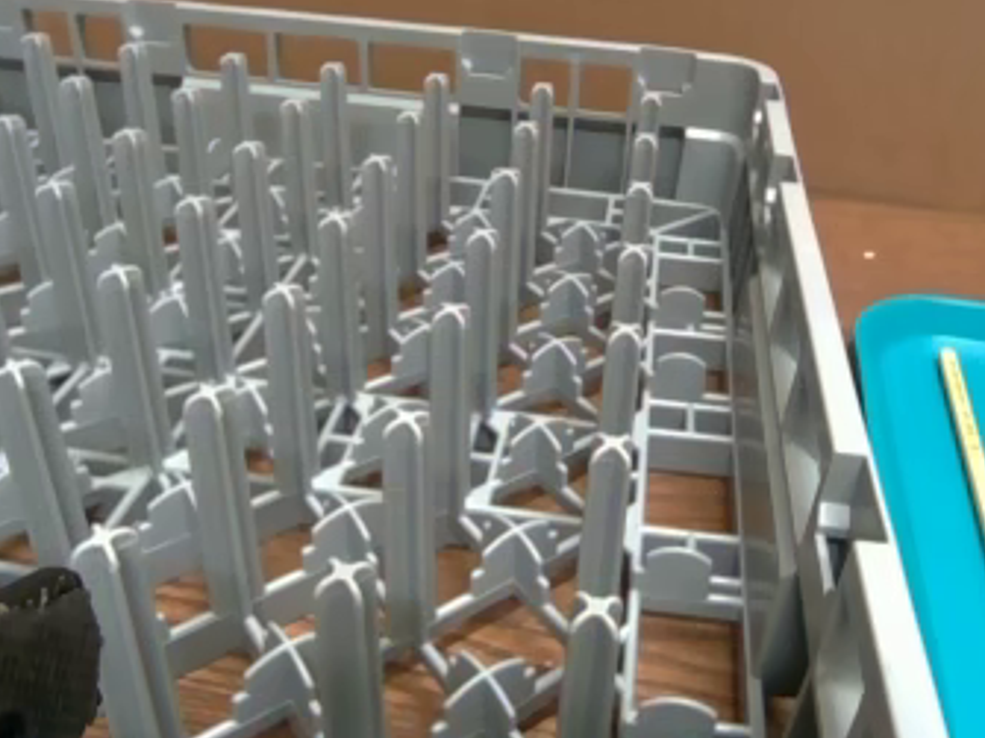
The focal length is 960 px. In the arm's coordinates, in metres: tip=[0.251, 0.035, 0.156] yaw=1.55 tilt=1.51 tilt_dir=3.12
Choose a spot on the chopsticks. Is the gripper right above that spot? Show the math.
Chopsticks: pixel (980, 486)
Going straight down, the gripper lands: below the picture
Error right in the picture: about 0.174 m
Error up in the picture: about 0.212 m
Picture right, in the arm's axes = (cos(yaw), sin(yaw)) = (cos(1.55), sin(1.55)) = (0.021, 1.000)
Picture up, in the arm's axes = (-sin(yaw), cos(yaw)) = (-1.000, 0.021)
Move = error right * picture right + error up * picture up = 0.174 * (0.021, 1.000) + 0.212 * (-1.000, 0.021) = (-0.208, 0.178) m
New position = tip + move = (0.251, 0.035) + (-0.208, 0.178) = (0.043, 0.213) m
Length of the move = sqrt((-0.208)^2 + 0.178^2) = 0.274 m
Lined up (within 0.02 m)? 0.274 >= 0.02, so no
